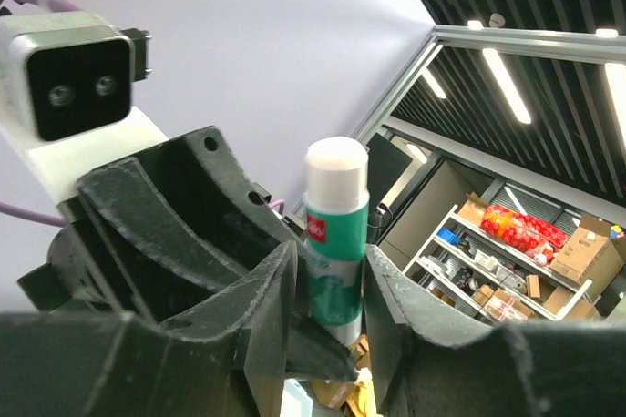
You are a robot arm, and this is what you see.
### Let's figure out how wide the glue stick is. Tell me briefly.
The breadth of the glue stick is about 1.8 cm.

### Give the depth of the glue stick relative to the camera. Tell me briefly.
From the viewpoint of this photo, the glue stick is 11.0 cm away.

